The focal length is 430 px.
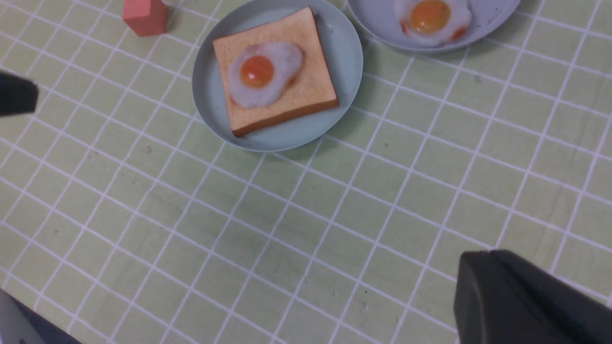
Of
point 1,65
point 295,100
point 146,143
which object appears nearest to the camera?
point 295,100

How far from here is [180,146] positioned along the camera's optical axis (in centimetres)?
47.4

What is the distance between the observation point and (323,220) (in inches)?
16.60

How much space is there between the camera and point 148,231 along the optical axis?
1.479ft

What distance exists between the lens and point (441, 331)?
14.71 inches

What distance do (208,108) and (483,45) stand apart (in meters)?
0.295

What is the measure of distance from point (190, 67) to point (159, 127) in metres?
0.079

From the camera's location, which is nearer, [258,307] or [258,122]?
[258,307]

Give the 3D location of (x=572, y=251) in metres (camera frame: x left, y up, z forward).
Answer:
(-0.220, -0.062, 0.373)

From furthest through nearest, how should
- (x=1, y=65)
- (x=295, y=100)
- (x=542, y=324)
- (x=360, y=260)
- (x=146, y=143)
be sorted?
(x=1, y=65) → (x=146, y=143) → (x=295, y=100) → (x=360, y=260) → (x=542, y=324)

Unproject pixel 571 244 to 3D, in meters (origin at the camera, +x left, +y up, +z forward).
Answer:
(-0.221, -0.056, 0.375)

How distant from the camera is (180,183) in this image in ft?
1.512

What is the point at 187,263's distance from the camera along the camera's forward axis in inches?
17.05

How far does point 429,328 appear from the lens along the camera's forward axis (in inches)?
14.80

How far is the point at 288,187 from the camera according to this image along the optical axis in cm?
43.8

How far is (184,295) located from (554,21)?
455mm

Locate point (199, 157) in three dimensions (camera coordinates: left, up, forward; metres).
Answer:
(0.124, 0.024, 0.466)

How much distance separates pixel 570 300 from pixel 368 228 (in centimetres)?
32.4

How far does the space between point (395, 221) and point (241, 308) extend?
0.167m

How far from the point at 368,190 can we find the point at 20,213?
38.7 cm

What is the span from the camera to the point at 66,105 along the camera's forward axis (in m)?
0.519

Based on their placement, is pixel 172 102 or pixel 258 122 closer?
pixel 258 122

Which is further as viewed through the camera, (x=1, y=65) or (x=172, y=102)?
(x=1, y=65)
